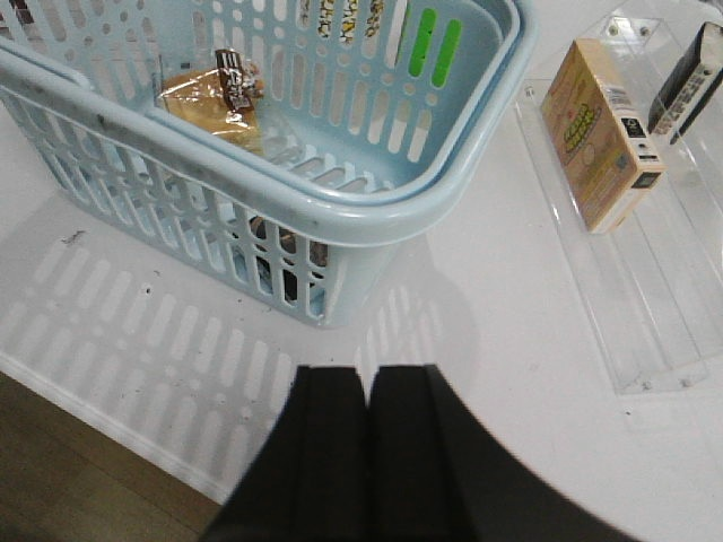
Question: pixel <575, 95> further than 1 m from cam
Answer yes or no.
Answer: no

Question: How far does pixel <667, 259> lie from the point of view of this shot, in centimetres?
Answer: 48.2 cm

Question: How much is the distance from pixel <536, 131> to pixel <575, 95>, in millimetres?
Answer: 60 mm

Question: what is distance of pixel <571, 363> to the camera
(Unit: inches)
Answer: 16.5 in

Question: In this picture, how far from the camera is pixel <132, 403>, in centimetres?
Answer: 36.3 cm

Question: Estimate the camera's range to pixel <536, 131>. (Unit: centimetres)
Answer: 54.6 cm

